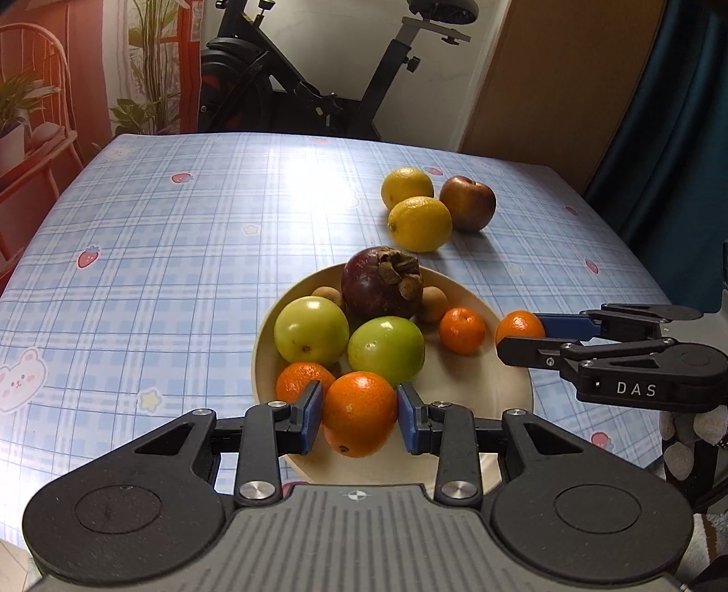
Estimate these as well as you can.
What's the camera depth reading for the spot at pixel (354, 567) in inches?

1.6

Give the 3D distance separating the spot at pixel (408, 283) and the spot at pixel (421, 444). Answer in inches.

5.5

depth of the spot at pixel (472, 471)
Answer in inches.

2.5

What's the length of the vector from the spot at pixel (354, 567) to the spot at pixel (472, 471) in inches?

1.4

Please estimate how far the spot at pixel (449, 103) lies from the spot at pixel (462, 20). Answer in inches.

17.0

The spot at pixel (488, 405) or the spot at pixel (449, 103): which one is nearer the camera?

spot at pixel (488, 405)

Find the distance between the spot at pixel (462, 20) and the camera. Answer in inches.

27.3

